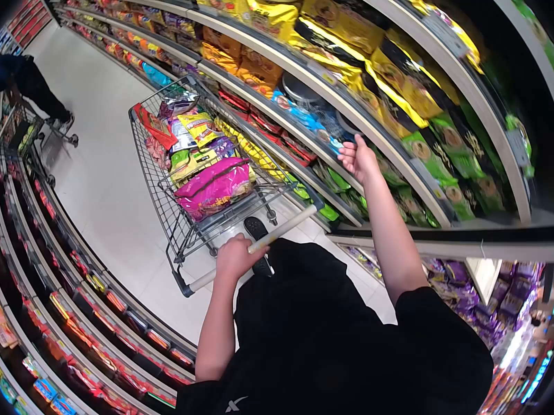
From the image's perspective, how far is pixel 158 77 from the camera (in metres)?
1.068

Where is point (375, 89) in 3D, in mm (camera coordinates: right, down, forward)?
(237, -284, 416)

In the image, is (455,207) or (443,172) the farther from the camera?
(455,207)

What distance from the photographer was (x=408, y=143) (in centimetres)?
49.2

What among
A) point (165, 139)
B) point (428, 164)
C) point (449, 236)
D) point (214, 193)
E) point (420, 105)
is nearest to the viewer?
point (420, 105)

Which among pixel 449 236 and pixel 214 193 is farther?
pixel 449 236

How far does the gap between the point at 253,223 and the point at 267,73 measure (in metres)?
0.989

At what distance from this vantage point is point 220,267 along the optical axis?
52.9 centimetres

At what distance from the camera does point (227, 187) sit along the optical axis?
690mm

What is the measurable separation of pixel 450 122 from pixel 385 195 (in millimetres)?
247

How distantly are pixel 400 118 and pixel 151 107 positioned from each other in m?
0.993

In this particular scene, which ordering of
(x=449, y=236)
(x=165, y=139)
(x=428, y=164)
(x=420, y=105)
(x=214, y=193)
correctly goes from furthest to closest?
(x=449, y=236) > (x=165, y=139) > (x=214, y=193) > (x=428, y=164) > (x=420, y=105)

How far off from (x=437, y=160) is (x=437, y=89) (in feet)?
0.710

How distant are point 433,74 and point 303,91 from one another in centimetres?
42.6

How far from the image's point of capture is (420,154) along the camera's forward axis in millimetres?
480

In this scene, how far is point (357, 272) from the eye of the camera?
1492 millimetres

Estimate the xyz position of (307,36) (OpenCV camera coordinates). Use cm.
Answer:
(7.6, -41.9, 39.1)

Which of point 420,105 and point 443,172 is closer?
point 420,105

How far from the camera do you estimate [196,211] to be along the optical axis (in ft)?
2.278

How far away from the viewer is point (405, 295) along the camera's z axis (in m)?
0.324

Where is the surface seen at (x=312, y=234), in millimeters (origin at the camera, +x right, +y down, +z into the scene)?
(271, 209, 1614)

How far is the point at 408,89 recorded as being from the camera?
34.9cm

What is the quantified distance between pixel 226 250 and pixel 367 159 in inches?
17.53
